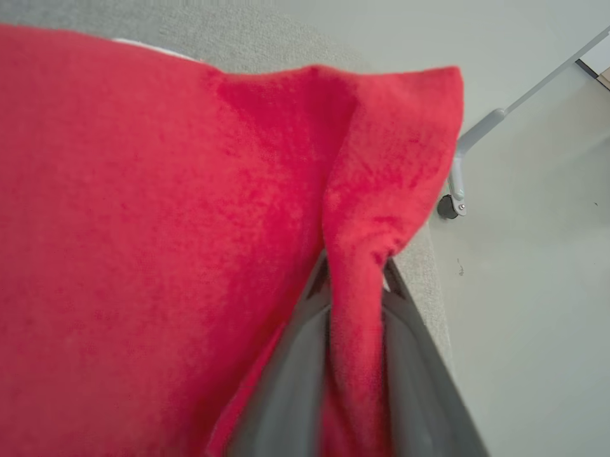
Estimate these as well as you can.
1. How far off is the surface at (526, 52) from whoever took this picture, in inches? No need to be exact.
Roughly 22 inches
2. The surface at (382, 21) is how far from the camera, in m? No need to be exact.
Roughly 0.53 metres
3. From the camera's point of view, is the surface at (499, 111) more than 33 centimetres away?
Yep
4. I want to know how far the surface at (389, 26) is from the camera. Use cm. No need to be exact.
Roughly 54 centimetres
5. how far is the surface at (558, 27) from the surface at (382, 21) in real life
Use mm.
Roughly 334 millimetres
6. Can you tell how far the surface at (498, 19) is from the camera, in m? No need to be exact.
Roughly 0.51 metres
